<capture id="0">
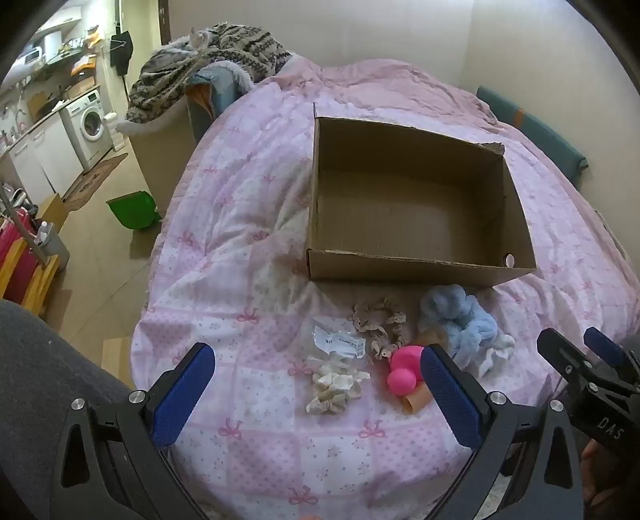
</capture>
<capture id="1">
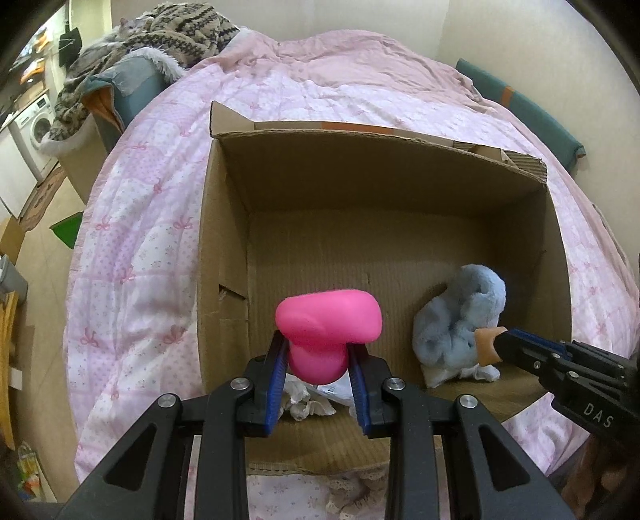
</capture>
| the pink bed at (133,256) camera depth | 0.220 m |
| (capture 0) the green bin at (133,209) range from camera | 0.878 m |
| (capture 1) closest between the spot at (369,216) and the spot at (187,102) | the spot at (369,216) |
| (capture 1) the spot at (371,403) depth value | 0.071 m |
